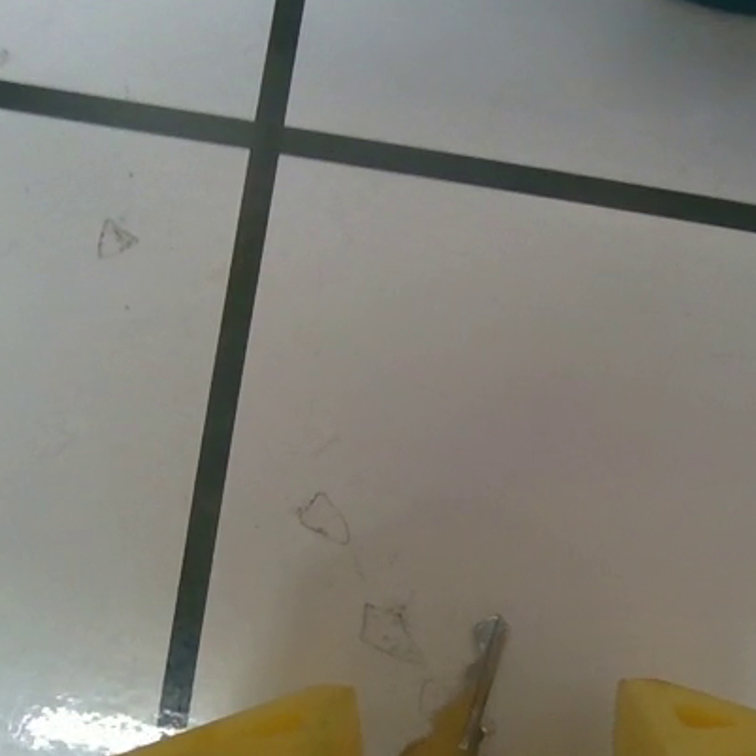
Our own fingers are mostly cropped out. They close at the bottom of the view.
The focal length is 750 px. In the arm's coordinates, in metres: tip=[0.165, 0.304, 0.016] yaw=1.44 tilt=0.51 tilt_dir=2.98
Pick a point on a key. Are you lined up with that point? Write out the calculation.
Key: pixel (476, 700)
Where the gripper would land: (486, 705)
Offset right in the picture ~ -0.001 m
Offset up in the picture ~ 0.001 m
Picture right, in the arm's axes = (cos(yaw), sin(yaw)) = (cos(1.44), sin(1.44)) = (0.130, 0.991)
Picture up, in the arm's axes = (-sin(yaw), cos(yaw)) = (-0.991, 0.130)
Move = offset right * picture right + offset up * picture up = -0.001 * (0.130, 0.991) + 0.001 * (-0.991, 0.130) = (-0.001, -0.001) m
New position = tip + move = (0.165, 0.304) + (-0.001, -0.001) = (0.164, 0.303) m
Distance to move = sqrt((-0.001)**2 + (-0.001)**2) = 0.001 m
Lined up (within 0.02 m)? 0.001 < 0.02, so yes
